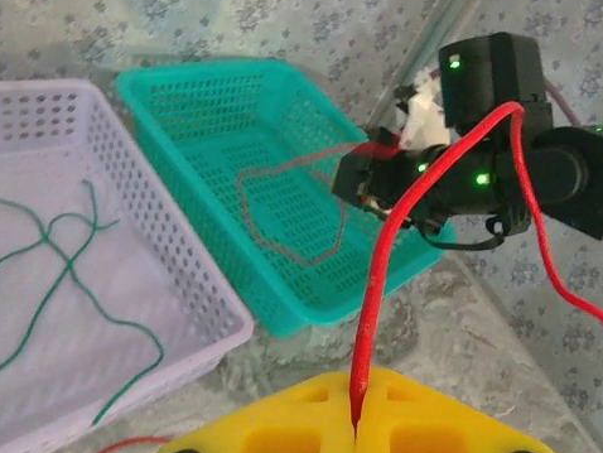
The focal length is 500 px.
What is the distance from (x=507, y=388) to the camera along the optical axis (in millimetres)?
588

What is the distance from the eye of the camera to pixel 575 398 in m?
0.66

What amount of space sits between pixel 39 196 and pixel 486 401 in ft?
1.75

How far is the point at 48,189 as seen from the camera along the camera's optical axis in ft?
1.73

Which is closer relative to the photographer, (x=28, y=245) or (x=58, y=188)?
(x=28, y=245)

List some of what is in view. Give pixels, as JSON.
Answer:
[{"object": "red cable", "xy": [372, 276]}]

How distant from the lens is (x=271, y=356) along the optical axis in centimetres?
50.1

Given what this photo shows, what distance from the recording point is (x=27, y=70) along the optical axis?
553 mm

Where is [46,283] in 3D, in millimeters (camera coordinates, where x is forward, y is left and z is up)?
(462, 227, -50)

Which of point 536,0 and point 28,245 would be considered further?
point 536,0

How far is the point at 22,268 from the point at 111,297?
8.0 cm

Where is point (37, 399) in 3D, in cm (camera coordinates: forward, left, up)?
(40.1, 20.2, -13.3)

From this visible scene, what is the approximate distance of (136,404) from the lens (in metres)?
0.41

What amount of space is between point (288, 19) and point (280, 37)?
0.087 ft

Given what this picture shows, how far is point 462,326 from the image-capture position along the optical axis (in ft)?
2.07

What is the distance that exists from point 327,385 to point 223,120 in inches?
24.33

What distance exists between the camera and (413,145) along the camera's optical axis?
1.360 feet

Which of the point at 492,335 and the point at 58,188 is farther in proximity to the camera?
the point at 492,335
